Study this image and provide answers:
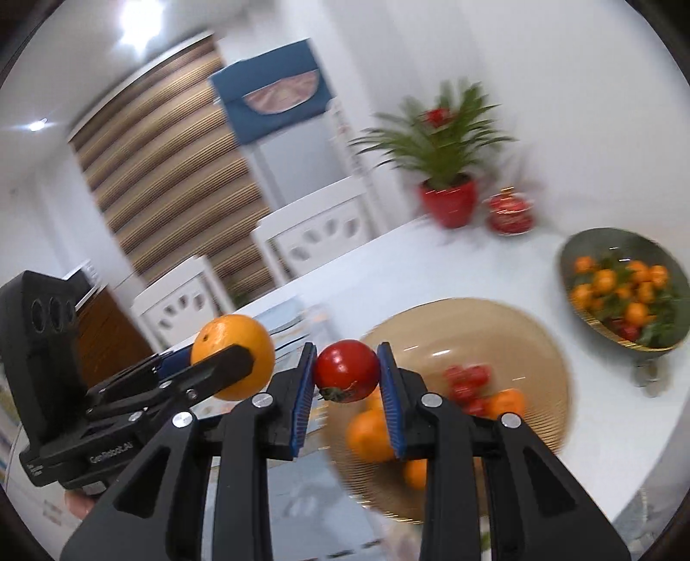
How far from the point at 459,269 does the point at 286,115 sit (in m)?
0.972

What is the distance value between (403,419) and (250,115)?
1212mm

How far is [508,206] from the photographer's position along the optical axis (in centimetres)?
46.2

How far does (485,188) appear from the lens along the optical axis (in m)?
0.622

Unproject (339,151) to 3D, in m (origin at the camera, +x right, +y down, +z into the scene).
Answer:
(-0.021, -0.470, 0.856)

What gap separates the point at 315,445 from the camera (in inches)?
11.70

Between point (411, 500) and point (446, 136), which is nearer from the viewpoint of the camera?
point (411, 500)

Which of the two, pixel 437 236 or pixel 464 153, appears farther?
pixel 437 236

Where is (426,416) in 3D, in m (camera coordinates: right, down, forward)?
(0.025, 0.041, 0.074)

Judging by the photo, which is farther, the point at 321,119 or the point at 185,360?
the point at 321,119

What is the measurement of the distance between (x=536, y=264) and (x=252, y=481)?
538mm

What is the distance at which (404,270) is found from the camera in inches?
22.22

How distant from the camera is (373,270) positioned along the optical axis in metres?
0.607

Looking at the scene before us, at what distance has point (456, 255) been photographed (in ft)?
1.760

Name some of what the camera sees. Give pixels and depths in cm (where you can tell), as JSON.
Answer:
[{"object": "green bowl", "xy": [604, 242]}, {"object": "tan bowl", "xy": [518, 328], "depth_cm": 27.0}, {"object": "potted plant", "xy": [444, 147], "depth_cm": 49.5}]

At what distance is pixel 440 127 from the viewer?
1.580ft

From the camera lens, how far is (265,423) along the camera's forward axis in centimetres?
7.2

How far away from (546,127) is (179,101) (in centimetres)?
204.0
